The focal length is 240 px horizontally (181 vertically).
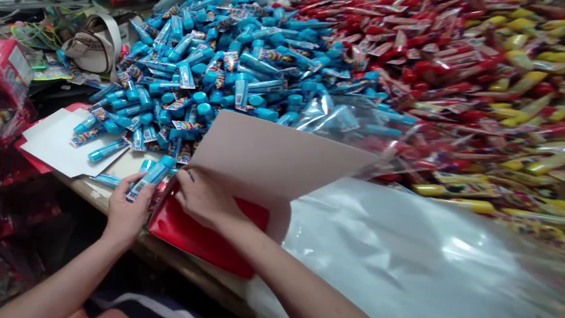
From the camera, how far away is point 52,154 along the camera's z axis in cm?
37.1

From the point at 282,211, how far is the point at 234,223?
114mm

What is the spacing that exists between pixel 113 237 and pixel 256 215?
0.278 meters

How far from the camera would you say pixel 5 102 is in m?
0.254

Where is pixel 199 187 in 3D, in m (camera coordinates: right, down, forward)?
(-0.115, 0.067, 0.398)

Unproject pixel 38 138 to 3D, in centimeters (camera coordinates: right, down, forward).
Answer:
(-48.8, -3.1, 37.0)

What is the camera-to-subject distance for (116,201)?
32.0cm

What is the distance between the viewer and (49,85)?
15.42 inches

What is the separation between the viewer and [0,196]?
37.3 cm

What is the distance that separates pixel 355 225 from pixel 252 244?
10.13 inches

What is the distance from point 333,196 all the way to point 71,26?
0.791m

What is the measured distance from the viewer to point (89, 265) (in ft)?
0.863

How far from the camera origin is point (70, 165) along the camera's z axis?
1.261 ft

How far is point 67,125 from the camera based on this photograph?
41.8 cm

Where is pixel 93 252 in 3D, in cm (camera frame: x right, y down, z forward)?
(-21.3, 16.9, 27.2)

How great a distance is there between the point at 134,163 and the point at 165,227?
18.6 centimetres

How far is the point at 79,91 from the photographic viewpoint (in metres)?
0.457
